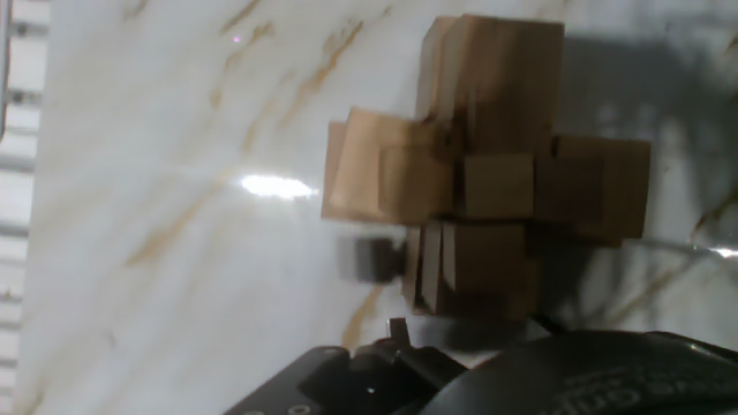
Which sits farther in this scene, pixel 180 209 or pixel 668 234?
pixel 668 234

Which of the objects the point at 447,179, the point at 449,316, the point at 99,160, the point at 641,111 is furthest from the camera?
the point at 641,111

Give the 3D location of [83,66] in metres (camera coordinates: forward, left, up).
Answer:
(0.336, 0.188, 0.092)

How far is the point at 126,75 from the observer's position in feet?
1.11

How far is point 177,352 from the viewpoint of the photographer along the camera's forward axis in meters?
0.35

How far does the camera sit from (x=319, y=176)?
0.35m

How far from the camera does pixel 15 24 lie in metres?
0.33

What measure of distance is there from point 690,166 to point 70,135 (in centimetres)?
42.0

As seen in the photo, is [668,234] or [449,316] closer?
[449,316]

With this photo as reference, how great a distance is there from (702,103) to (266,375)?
14.11 inches

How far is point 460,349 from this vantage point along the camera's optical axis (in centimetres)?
37.0

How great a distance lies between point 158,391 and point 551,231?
279 millimetres

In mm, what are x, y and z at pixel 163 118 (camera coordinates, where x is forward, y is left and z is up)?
(342, 139, 60)

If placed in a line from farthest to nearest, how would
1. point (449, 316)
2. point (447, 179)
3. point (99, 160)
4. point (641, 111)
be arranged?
point (641, 111)
point (99, 160)
point (449, 316)
point (447, 179)

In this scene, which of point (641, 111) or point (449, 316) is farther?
point (641, 111)

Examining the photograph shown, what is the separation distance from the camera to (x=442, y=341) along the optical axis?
1.209 ft

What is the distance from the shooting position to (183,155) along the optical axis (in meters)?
0.34

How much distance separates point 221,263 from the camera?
1.156 feet

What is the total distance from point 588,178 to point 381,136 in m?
0.09

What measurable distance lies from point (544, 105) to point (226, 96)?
0.668 feet

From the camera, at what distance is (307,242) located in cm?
35.6

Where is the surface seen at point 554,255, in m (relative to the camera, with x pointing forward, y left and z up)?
(0.369, -0.126, -0.032)

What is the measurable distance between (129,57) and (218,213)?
0.12 m
